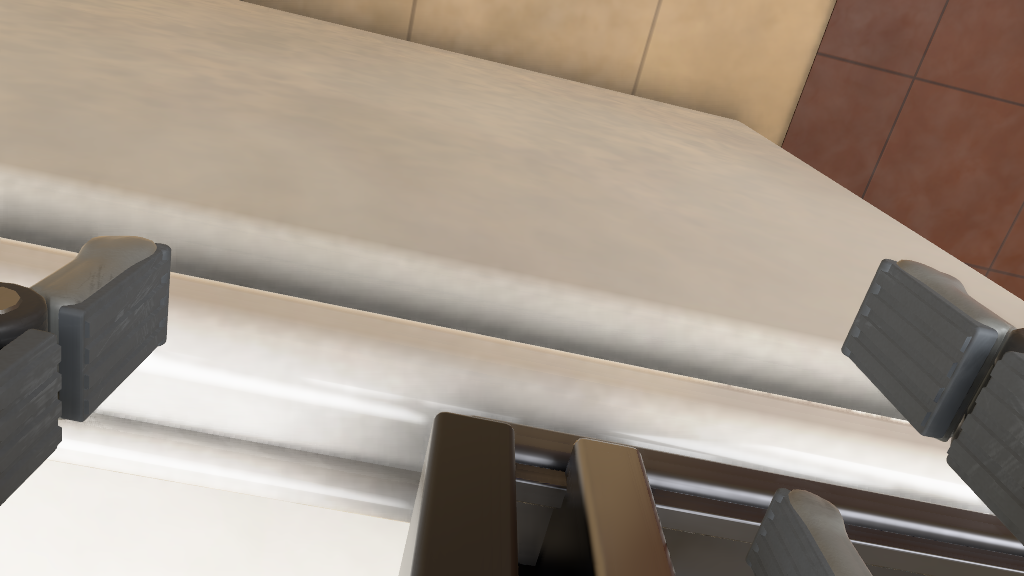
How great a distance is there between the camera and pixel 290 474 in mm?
222

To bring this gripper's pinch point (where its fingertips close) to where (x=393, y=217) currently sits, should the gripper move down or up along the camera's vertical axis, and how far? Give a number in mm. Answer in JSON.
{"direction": "up", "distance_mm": 46}

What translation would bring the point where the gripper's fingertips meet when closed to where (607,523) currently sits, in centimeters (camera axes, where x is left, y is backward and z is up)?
(-2.5, -3.0, -4.2)

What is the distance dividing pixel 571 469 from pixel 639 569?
0.04 meters

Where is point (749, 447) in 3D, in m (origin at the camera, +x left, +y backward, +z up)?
(-0.076, -0.237, -0.051)

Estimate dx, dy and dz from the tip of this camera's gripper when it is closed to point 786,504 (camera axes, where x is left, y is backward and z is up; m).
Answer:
(-0.059, -0.008, -0.031)

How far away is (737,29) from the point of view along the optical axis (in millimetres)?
1007

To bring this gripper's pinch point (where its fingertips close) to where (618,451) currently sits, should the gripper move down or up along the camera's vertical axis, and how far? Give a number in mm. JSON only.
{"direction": "down", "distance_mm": 31}

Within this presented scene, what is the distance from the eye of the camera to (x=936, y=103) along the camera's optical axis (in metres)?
1.04

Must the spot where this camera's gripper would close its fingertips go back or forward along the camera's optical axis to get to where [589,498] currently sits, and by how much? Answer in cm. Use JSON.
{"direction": "forward", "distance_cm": 3.8}

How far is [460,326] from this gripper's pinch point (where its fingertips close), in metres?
0.15

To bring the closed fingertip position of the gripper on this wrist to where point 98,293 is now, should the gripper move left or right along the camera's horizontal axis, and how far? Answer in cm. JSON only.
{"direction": "left", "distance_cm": 6.2}

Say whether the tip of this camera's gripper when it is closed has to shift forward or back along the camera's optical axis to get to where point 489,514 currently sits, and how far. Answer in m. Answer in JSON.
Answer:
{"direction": "forward", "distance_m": 0.023}

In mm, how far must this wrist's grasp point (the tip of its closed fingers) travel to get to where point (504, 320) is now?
155

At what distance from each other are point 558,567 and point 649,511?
0.101 ft

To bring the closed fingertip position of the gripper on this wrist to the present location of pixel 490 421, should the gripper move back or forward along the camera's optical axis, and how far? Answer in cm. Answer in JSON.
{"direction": "forward", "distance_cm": 5.8}

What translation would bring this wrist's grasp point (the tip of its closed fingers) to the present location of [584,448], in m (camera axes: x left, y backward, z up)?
(-0.022, -0.057, -0.030)

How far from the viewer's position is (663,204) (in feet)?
1.58

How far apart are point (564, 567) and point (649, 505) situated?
2.7 cm

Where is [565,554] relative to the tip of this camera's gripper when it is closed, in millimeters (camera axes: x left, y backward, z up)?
(-16, -45, -55)
